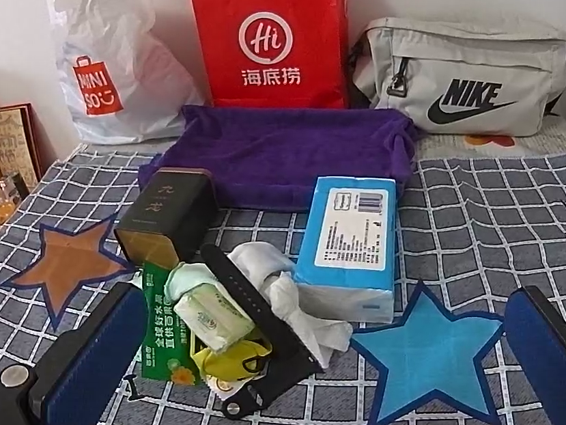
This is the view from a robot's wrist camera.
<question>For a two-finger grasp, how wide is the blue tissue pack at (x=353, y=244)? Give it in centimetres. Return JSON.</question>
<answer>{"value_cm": 8.8}</answer>
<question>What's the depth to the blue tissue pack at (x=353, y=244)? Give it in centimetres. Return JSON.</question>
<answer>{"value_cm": 39.3}</answer>
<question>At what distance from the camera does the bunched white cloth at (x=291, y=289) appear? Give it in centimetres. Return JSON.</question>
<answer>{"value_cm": 35.0}</answer>
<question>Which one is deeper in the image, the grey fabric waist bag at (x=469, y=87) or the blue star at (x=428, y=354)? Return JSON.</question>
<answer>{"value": "grey fabric waist bag"}</answer>
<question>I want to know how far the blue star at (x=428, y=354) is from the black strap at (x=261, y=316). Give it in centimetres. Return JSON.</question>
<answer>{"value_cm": 15.2}</answer>
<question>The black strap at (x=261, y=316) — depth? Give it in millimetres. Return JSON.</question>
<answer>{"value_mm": 346}</answer>
